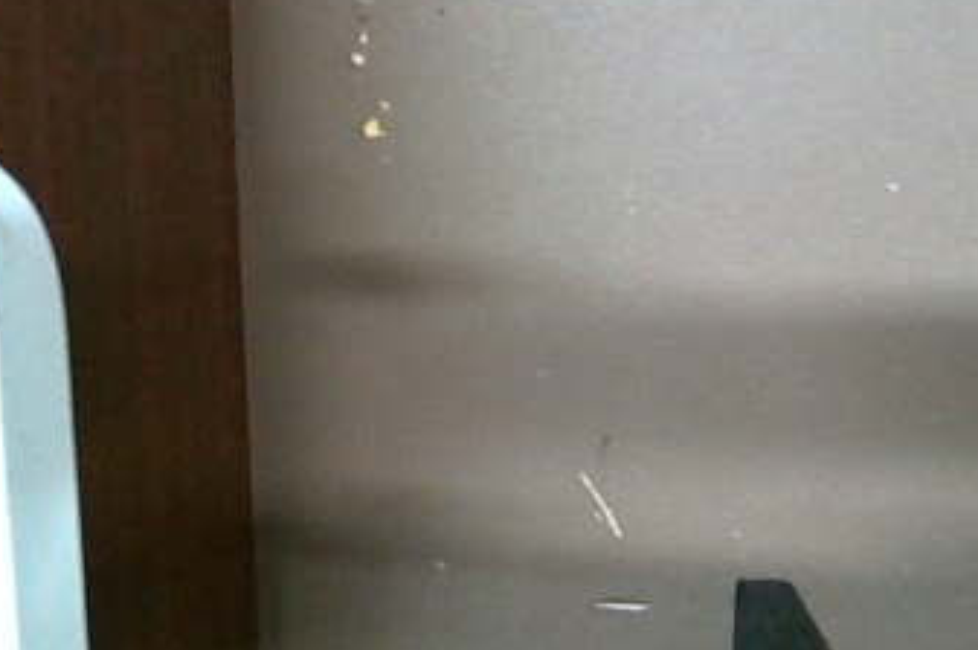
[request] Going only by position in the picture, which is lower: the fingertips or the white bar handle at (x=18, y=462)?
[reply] the fingertips
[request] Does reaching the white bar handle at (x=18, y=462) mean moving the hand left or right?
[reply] left
